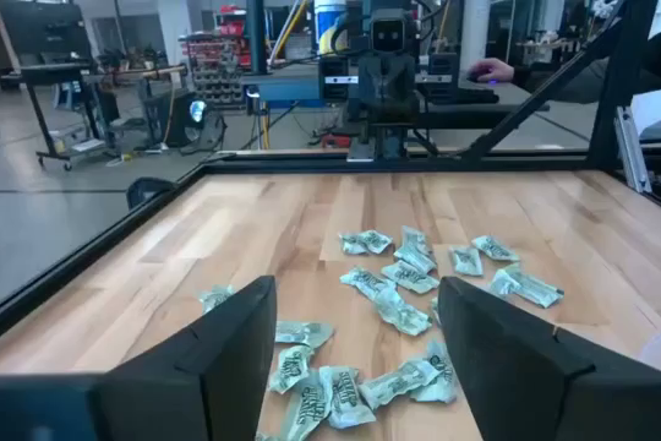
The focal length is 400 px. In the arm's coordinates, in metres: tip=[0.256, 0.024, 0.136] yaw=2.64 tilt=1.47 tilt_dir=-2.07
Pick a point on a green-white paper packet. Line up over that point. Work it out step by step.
Green-white paper packet: pixel (415, 374)
Spot straight below the gripper: below the image
Offset right in the image ≈ 0.046 m
Offset up in the image ≈ 0.108 m
Image right, in the arm's axes = (cos(yaw), sin(yaw)) = (cos(2.64), sin(2.64)) = (-0.877, 0.481)
Image up, in the arm's axes = (-sin(yaw), cos(yaw)) = (-0.481, -0.877)
Move = offset right × image right + offset up × image up = 0.046 × (-0.877, 0.481) + 0.108 × (-0.481, -0.877) = (-0.092, -0.073) m
Target = tip + move = (0.256, 0.024) + (-0.092, -0.073) = (0.164, -0.049) m
Distance to move = √((-0.092)² + (-0.073)²) = 0.117 m
Lined up to begin with (within 0.02 m)? 0.117 ≥ 0.02, so no
